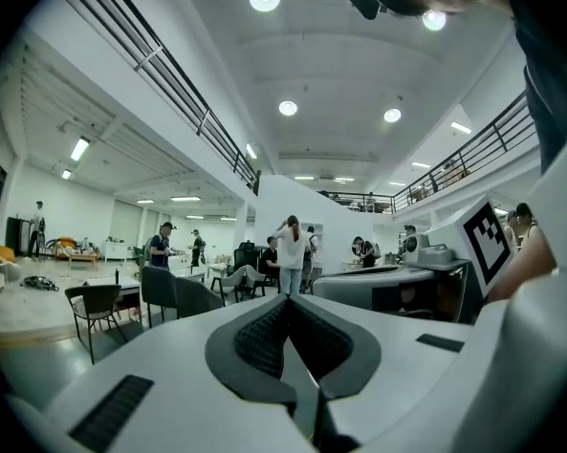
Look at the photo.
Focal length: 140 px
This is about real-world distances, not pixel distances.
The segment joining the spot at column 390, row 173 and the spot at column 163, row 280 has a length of 32.7 feet.
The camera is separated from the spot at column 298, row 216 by 16.0 feet.
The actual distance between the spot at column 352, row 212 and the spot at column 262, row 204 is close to 10.7 feet.
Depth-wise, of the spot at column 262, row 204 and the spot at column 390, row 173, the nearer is the spot at column 262, row 204.
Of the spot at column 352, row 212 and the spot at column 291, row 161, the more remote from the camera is the spot at column 291, row 161.
